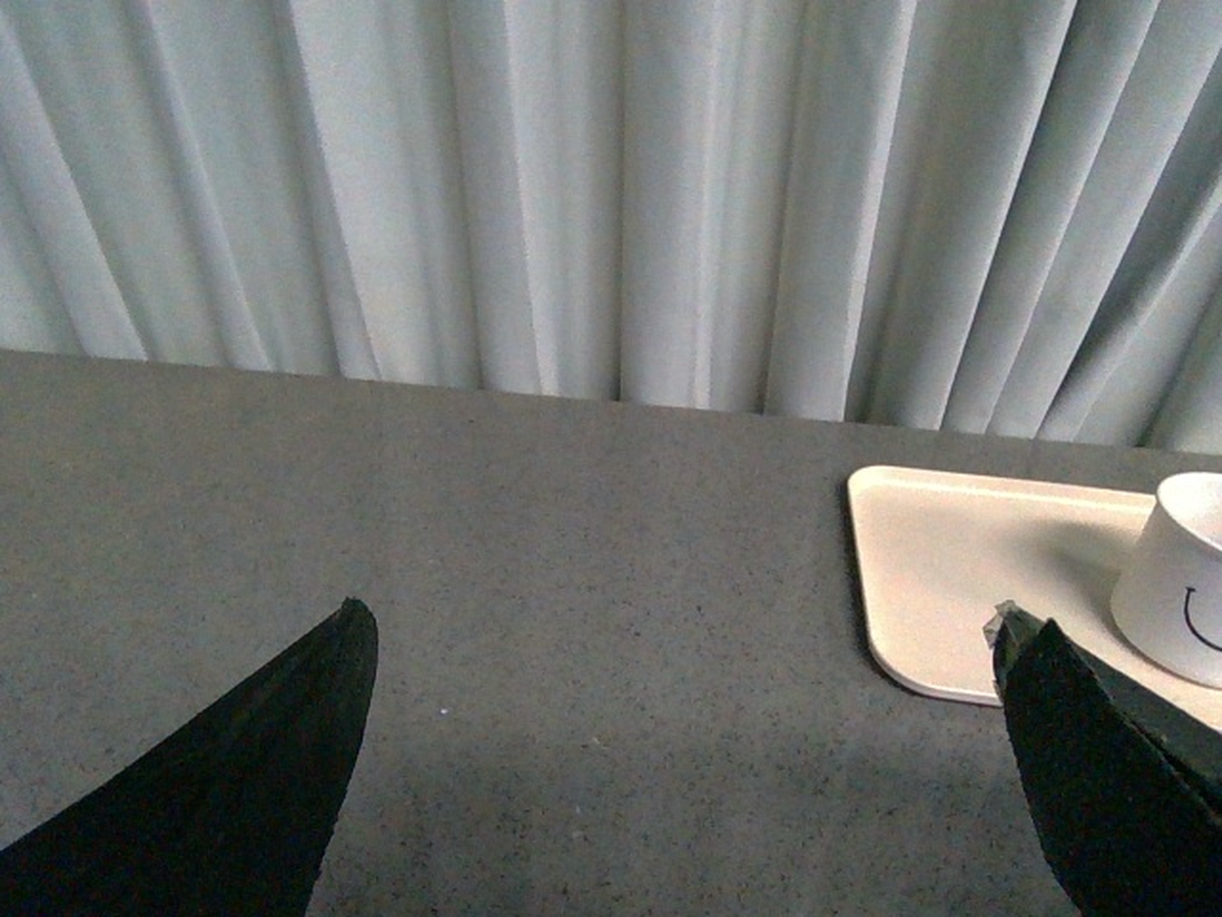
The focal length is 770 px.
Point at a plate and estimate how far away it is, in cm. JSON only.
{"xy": [955, 575], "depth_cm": 49.5}
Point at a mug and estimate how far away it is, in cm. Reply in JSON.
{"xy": [1182, 579], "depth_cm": 38.9}
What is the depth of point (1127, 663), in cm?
42.7
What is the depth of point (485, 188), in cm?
60.6
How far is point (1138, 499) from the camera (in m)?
0.571
